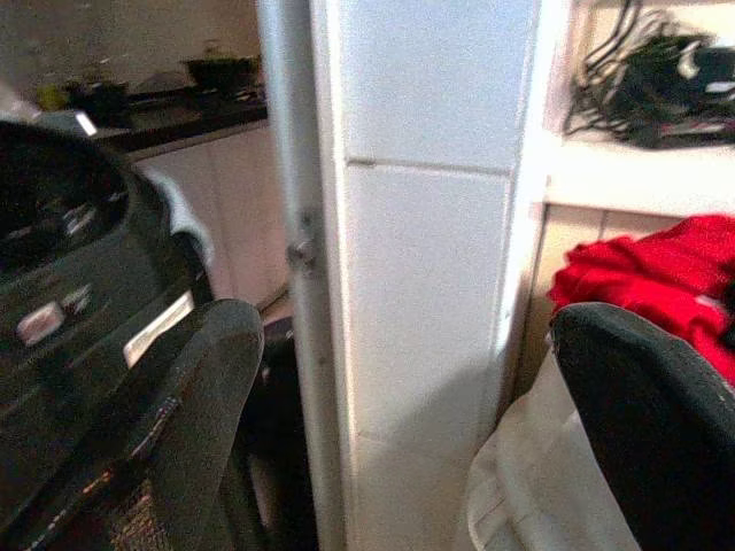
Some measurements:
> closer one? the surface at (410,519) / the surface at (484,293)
surface at (484,293)
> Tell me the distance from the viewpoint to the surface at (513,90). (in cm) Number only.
28.6
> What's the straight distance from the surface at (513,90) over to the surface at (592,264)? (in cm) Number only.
14.6
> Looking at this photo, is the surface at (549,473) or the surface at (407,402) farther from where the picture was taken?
surface at (407,402)
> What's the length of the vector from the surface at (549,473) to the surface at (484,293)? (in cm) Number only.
13.2
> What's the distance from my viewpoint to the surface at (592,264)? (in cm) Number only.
34.9
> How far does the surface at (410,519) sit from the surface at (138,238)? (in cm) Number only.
44.1
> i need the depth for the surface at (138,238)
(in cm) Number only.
28.2
